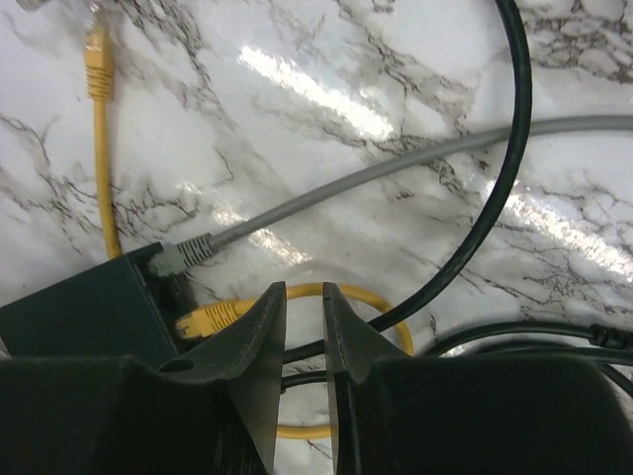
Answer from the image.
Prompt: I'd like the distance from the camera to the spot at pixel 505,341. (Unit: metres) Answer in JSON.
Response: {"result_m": 0.181}

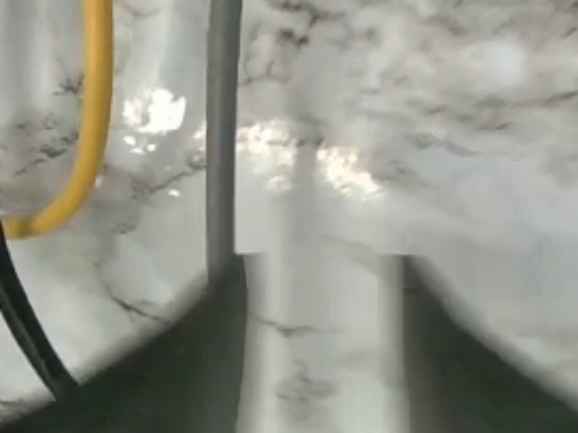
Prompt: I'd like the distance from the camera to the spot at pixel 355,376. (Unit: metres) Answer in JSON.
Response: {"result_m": 0.214}

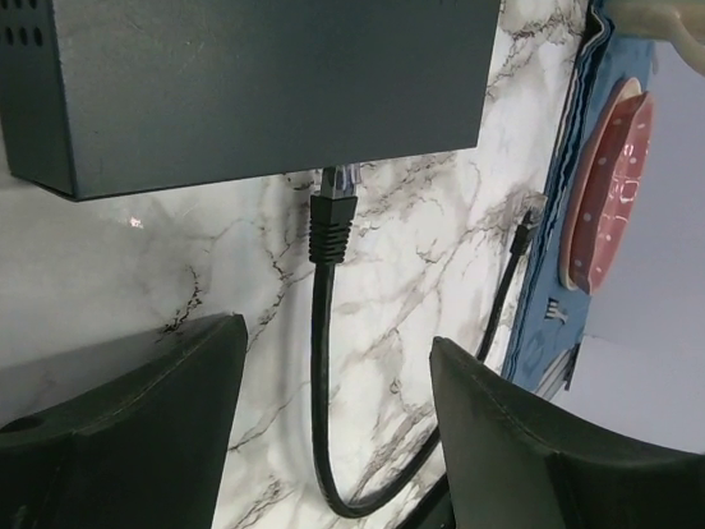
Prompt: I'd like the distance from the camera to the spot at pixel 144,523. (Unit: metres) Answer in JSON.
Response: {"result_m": 0.088}

